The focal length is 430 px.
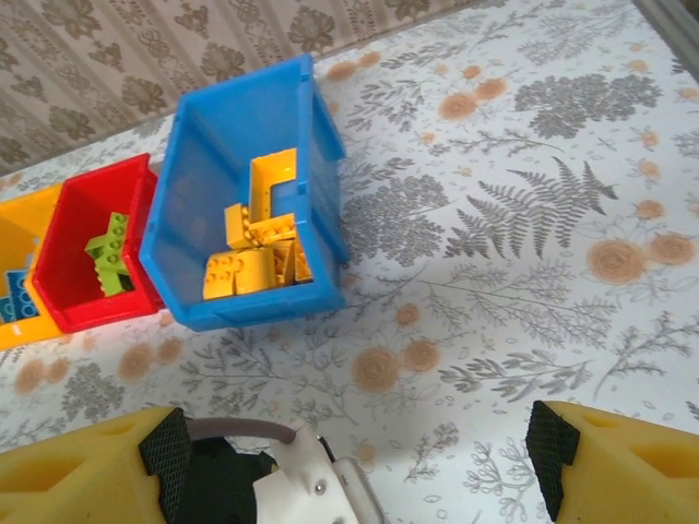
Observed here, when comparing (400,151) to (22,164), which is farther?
(22,164)

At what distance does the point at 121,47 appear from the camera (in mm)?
590

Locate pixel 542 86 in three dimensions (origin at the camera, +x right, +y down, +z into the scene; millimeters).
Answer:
(203, -187, 452)

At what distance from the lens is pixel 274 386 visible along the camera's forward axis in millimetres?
384

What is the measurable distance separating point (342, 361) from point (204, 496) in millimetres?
240

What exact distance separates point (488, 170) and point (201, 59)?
45.3 centimetres

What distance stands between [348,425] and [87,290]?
1.141 ft

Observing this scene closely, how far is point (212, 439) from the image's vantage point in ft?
0.517

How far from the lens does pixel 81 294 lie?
477mm

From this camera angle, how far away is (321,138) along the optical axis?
43.4cm

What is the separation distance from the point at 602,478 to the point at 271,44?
661mm

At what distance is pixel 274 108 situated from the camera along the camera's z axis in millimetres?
458

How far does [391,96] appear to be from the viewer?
0.516 m

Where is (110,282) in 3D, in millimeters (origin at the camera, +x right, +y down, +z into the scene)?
(-265, 22, 464)

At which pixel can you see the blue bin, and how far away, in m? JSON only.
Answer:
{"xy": [235, 121], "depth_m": 0.470}

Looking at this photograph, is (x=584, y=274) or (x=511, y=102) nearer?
(x=584, y=274)

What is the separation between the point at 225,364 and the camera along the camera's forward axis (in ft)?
1.348

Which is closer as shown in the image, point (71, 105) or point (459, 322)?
point (459, 322)
